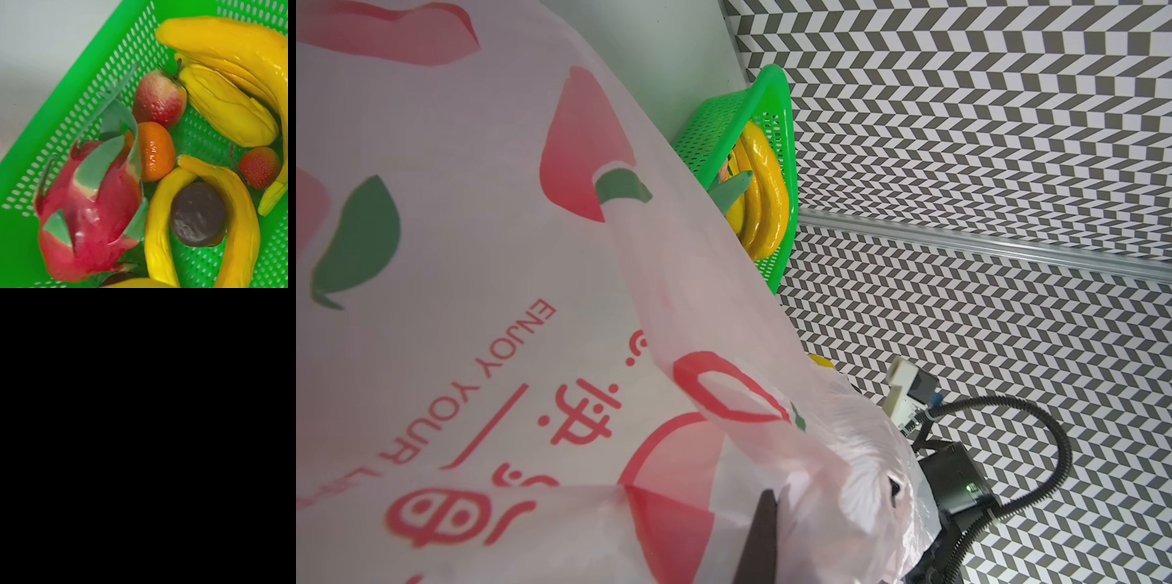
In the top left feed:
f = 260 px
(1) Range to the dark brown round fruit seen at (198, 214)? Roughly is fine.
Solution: 243 mm
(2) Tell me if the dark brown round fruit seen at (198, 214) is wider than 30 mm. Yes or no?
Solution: yes
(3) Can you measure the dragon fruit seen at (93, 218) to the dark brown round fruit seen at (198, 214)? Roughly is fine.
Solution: 94 mm
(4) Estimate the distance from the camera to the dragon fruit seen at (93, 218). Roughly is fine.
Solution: 217 mm
